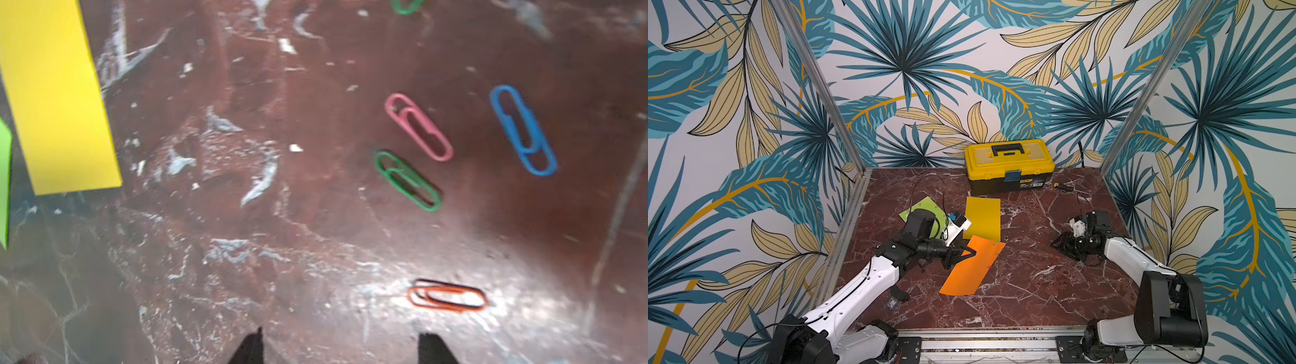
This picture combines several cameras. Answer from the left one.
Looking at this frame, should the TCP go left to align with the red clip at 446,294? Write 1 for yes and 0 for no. 0
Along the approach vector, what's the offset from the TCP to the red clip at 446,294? 3.4 cm
